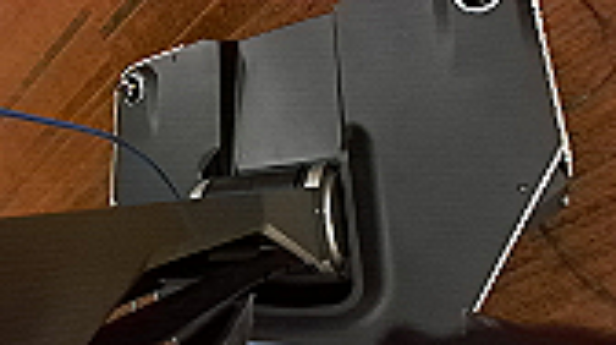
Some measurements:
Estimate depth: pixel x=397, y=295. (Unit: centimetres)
35.3 cm
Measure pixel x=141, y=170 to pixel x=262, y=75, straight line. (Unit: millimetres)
254 mm
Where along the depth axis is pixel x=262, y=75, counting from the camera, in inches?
21.0 in
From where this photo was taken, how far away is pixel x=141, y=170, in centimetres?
54.8 cm
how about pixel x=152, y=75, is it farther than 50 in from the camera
no
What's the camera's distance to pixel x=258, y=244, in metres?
0.259 m
